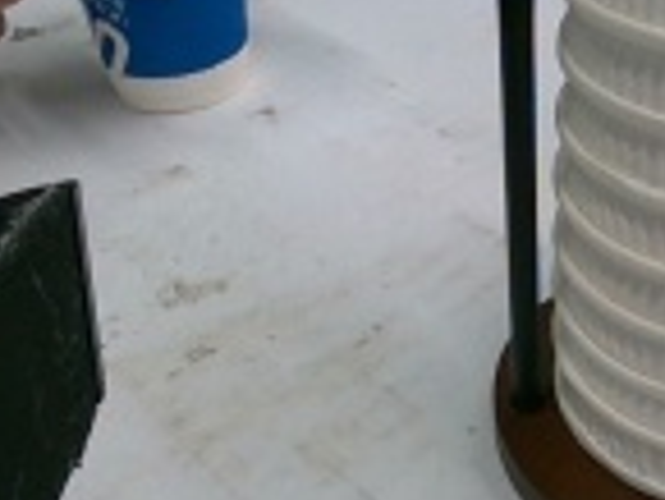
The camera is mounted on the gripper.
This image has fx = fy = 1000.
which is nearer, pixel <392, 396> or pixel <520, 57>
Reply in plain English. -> The closer one is pixel <520, 57>.
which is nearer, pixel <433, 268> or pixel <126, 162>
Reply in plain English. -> The closer one is pixel <433, 268>.
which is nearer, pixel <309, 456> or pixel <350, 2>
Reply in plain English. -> The closer one is pixel <309, 456>.
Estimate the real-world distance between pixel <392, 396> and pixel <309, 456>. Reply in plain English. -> It comes to 0.028 metres.
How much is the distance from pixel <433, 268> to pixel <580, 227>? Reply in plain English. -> It's about 0.114 metres.
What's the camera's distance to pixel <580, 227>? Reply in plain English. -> The camera is 0.191 metres from pixel <580, 227>.
